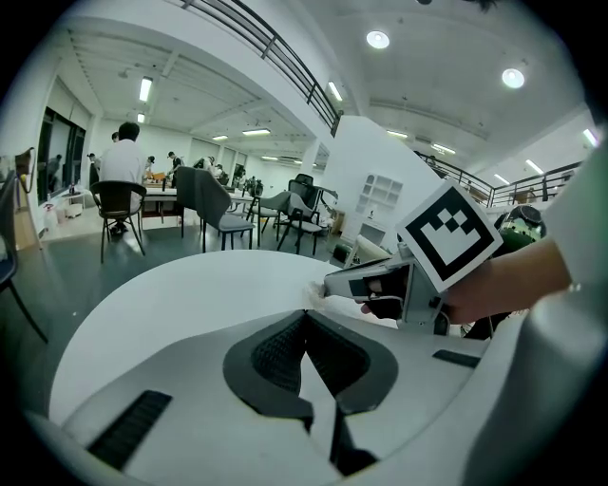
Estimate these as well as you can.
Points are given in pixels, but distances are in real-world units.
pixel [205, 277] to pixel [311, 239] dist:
2.73 m.
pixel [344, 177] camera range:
3.89 m.
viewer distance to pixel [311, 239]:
2.90 m.
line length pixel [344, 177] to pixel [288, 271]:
4.23 m.
